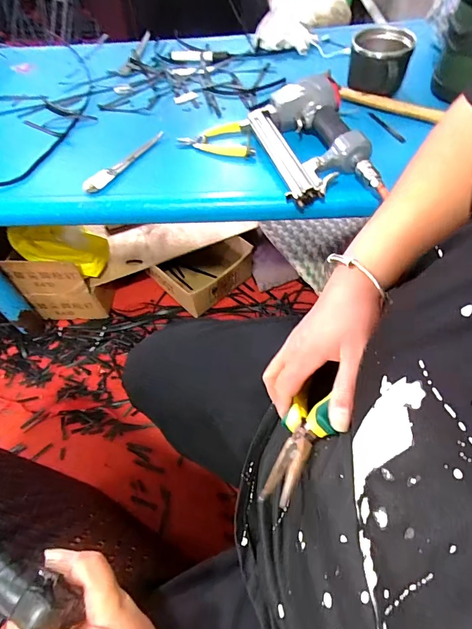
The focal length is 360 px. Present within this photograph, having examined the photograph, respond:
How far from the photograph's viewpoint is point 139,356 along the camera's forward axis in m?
0.460

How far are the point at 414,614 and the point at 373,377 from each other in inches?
4.36

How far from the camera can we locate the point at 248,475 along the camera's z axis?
372 mm

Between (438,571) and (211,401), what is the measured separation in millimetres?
293

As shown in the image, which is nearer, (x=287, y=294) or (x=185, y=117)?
(x=185, y=117)

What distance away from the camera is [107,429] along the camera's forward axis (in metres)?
0.871

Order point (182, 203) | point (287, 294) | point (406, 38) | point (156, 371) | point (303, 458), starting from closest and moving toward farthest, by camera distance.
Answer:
point (303, 458) → point (156, 371) → point (182, 203) → point (406, 38) → point (287, 294)

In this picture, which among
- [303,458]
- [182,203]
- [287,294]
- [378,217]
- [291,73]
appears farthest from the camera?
[287,294]

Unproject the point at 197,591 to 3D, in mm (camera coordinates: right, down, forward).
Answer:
(-37, 265, 350)

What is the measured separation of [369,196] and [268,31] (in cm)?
56.1

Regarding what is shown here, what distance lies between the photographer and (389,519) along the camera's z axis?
18.8 cm

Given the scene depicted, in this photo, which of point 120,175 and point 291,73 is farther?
point 291,73

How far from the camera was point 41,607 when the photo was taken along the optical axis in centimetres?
18.9

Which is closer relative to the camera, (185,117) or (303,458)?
(303,458)

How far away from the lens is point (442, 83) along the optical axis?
0.621 metres

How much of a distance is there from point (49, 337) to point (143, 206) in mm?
652

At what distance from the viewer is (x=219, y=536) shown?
71.2cm

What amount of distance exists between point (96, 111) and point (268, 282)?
0.592 metres

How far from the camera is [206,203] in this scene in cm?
55.1

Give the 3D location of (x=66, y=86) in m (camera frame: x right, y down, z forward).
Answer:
(-0.372, -0.499, 0.781)

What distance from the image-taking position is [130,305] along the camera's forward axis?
106.5 centimetres

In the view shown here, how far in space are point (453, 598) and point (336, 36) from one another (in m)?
1.040

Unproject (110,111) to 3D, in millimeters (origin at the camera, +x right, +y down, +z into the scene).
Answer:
(-251, -406, 715)
